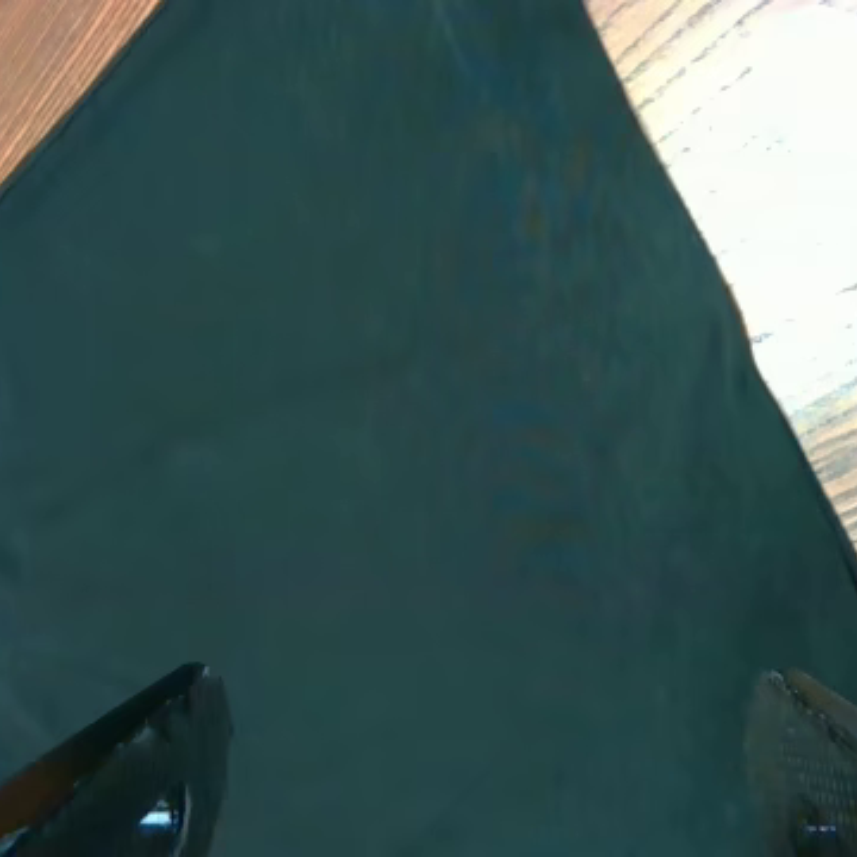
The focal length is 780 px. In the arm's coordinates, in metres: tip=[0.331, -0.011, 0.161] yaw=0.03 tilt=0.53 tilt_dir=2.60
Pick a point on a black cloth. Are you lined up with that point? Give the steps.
Black cloth: pixel (298, 415)
Going straight down, the gripper lands at: (724, 463)
Error right in the image ≈ -0.174 m
Error up in the image ≈ 0.003 m
Image right, in the arm's axes = (cos(yaw), sin(yaw)) = (cos(0.03), sin(0.03)) = (1.000, 0.030)
Image up, in the arm's axes = (-sin(yaw), cos(yaw)) = (-0.030, 1.000)
Move = error right × image right + error up × image up = -0.174 × (1.000, 0.030) + 0.003 × (-0.030, 1.000) = (-0.174, -0.002) m
New position = tip + move = (0.331, -0.011) + (-0.174, -0.002) = (0.157, -0.013) m
Distance to move = √((-0.174)² + (-0.002)²) = 0.174 m
Lined up (within 0.02 m)? 0.174 ≥ 0.02, so no
